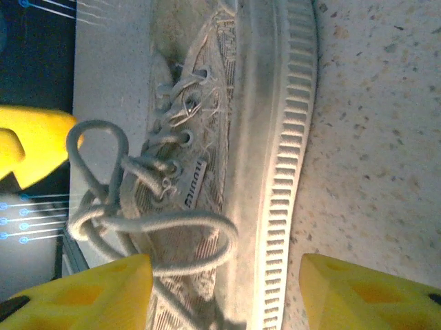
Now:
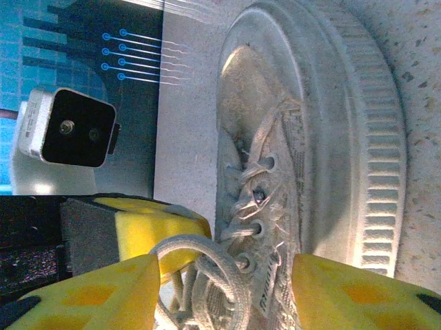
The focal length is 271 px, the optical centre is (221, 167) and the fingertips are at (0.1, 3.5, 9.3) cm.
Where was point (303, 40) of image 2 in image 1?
out of view
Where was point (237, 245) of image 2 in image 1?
[165, 152]
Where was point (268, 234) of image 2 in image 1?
[197, 139]
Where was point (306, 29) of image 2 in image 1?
out of view
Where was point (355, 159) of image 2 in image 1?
[278, 71]
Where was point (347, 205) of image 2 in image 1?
[269, 110]
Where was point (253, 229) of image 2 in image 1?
[181, 138]
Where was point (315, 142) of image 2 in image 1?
[245, 52]
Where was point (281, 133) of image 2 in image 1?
[215, 44]
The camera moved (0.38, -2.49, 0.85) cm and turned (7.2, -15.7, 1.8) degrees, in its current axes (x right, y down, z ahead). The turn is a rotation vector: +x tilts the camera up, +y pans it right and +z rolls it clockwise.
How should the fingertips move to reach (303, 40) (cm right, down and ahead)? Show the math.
Match in image 1: out of view, so can't triangulate
Depth by eye ≈ 10.7 cm
Right of the camera = (x − centre x) × depth ÷ focal length = (303 − 221) × 10.7 ÷ 271 = 3.2 cm
Down from the camera = (y − centre y) × depth ÷ focal length = (40 − 167) × 10.7 ÷ 271 = -5.0 cm
Offset = (right, down, depth) − fingertips = (3.2, -5.0, 10.7) − (0.1, 3.5, 9.3) = (3.1, -8.5, 1.4) cm
Between the fingers? no
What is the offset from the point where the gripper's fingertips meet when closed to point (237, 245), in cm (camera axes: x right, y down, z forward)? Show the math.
Match in image 1: (165, 152)
Lens distortion: small
Without the rotation = (165, 152) rotated by (-7.2, 15.7, -1.8) degrees = (240, 187)
Shift in y = 187 − 245 = -58 px
Pixels from centre = 187 − 167 = 20 px
Depth = (focal length × move down − pixels from centre × move ahead) ÷ shift = (271 × (-2.49) − 20 × 0.85) ÷ (-58) = (-674.79 − 17) ÷ (-58) = -691.79 ÷ (-58) = 11.9 cm
Right of the camera = (x − centre x) × depth ÷ focal length = (237 − 221) × 11.9 ÷ 271 = 0.7 cm
Down from the camera = (y − centre y) × depth ÷ focal length = (245 − 167) × 11.9 ÷ 271 = 3.4 cm
Offset = (right, down, depth) − fingertips = (0.7, 3.4, 11.9) − (0.1, 3.5, 9.3) = (0.6, -0.1, 2.6) cm
Between the fingers? no
